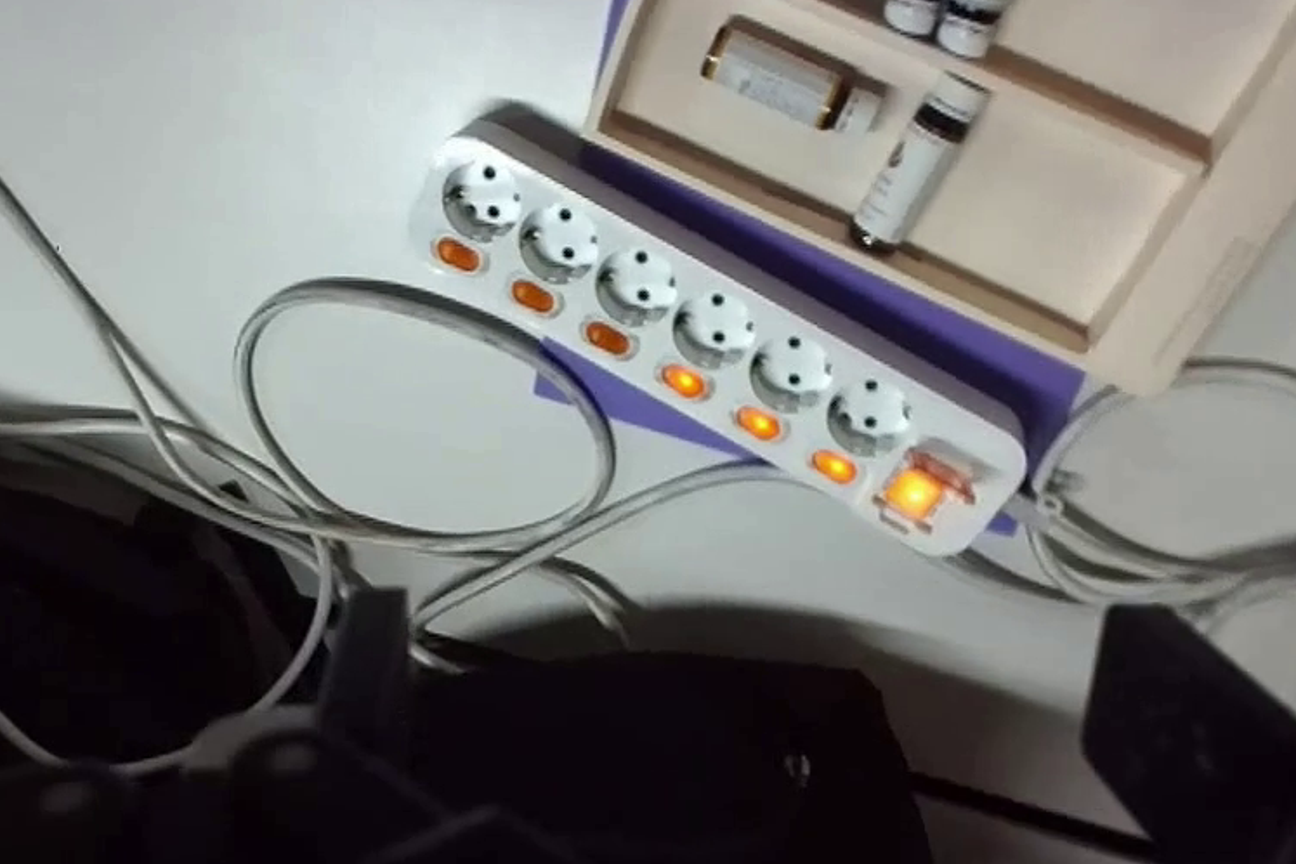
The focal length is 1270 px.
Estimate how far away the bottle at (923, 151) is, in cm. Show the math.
Real size ≈ 8.2 cm
Opposite edges: (864, 249), (966, 82)
Size in pixels = sqrt((966 - 864)^2 + (249 - 82)^2) = 196 px
Distance from the camera = focal length * real size / size in pixels = 1270 * 8.2 / 196 = 53.1 cm
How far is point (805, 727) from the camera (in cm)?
66.7
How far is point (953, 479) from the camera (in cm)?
60.2
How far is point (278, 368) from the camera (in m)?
0.730
